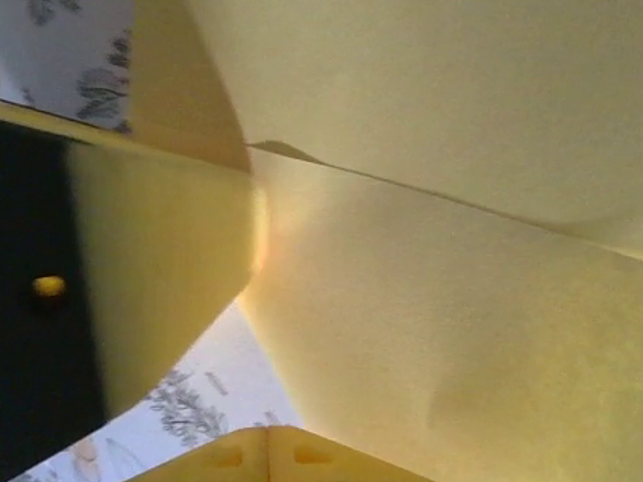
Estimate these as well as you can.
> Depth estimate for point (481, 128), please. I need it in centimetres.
8.0 cm
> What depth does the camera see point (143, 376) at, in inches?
3.0 in
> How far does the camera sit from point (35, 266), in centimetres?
6.5 cm
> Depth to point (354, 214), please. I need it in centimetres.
9.3 cm
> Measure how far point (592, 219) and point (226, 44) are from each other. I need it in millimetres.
61 mm
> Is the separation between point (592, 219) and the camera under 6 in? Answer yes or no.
yes
